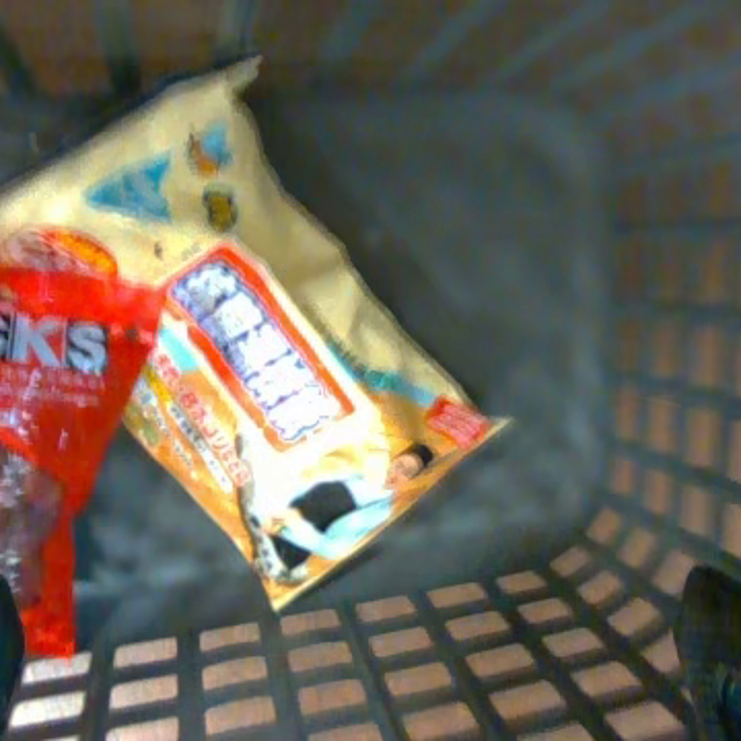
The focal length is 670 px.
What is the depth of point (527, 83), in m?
0.28
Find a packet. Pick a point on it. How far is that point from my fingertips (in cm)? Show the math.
Where the fingertips would meet: pixel (347, 608), depth ≈ 9.5 cm
Packet: pixel (299, 414), depth ≈ 26.7 cm
Forward = object depth − fingertip depth = 26.7 − 9.5 = 17.2 cm
Right of the fingertips ≈ -2.1 cm
Down from the fingertips ≈ -1.7 cm
Distance = √(forward² + right² + down²) = √(17.2² + (-2.1)² + (-1.7)²) = 17.4 cm
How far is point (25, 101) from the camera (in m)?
0.25
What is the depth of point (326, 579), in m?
0.32
